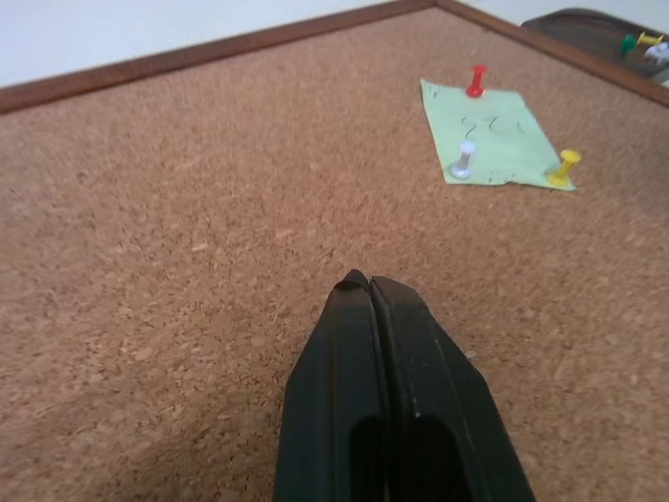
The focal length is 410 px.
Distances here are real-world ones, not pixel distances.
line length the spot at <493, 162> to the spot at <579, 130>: 5.6 cm
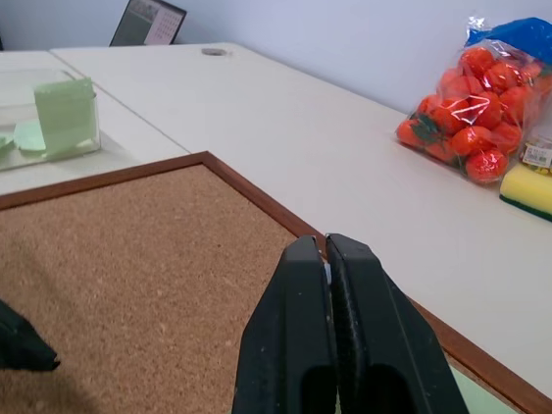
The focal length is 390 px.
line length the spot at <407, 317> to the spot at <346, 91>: 67.8 cm
